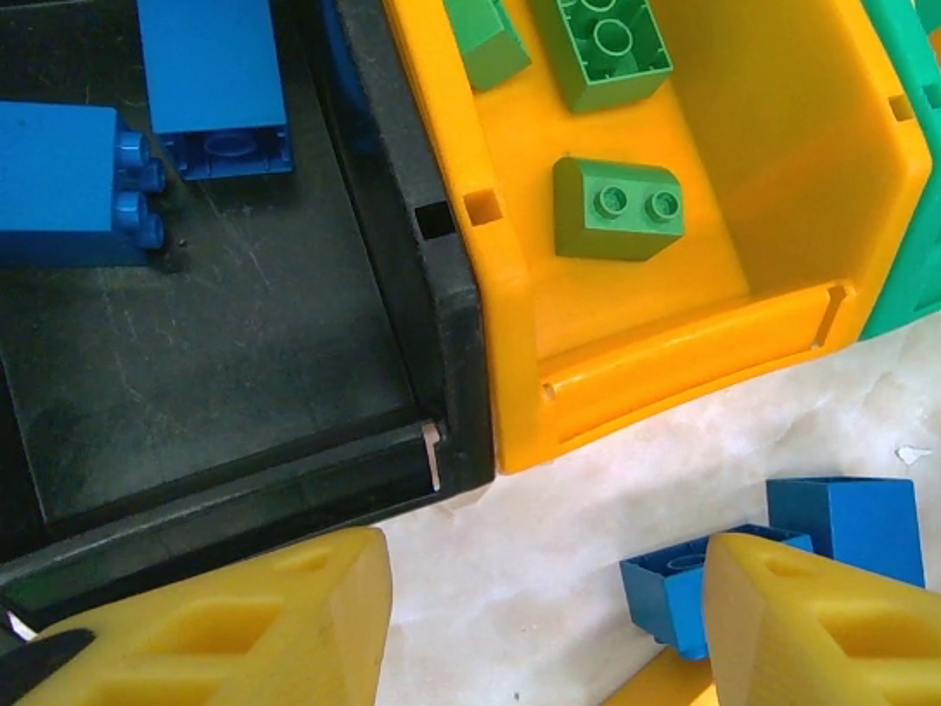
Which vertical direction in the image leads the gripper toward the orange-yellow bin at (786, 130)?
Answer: up
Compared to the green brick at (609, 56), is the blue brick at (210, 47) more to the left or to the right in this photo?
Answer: left
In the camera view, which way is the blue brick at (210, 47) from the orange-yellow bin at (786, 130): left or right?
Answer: left
